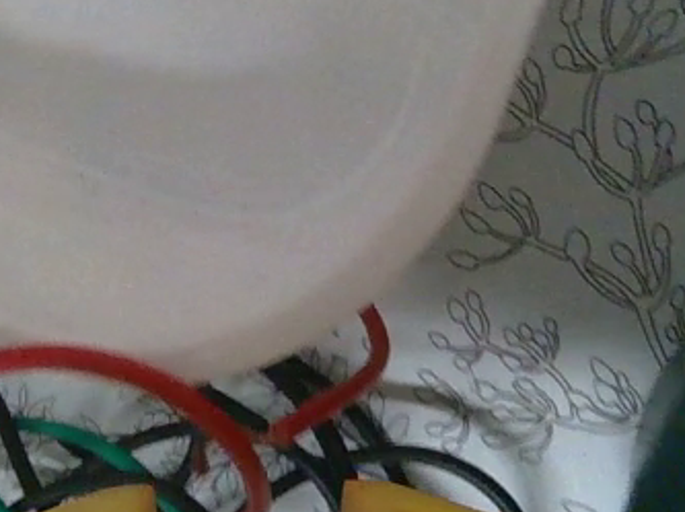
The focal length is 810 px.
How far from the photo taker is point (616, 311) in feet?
0.487

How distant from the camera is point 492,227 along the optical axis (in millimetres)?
151

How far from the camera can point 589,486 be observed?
151mm

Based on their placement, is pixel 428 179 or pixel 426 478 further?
pixel 426 478

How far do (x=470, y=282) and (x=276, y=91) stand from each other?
5.1cm

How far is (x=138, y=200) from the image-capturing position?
162 mm

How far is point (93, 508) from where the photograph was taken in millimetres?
82

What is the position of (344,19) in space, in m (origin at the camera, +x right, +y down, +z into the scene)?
(0.000, -0.045, 0.151)

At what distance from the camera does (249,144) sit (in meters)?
0.156

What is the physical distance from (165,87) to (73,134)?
0.91 inches

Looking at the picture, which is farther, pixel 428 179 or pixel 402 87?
pixel 402 87

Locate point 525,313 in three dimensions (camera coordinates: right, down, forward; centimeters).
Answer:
(3.3, 1.0, 15.1)

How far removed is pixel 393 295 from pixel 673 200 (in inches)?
2.01

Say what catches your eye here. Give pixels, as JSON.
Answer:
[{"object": "thin looped cables", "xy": [70, 434]}]

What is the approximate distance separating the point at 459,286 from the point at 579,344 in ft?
0.075

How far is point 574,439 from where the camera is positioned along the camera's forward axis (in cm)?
15.1

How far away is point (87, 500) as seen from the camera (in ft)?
0.273
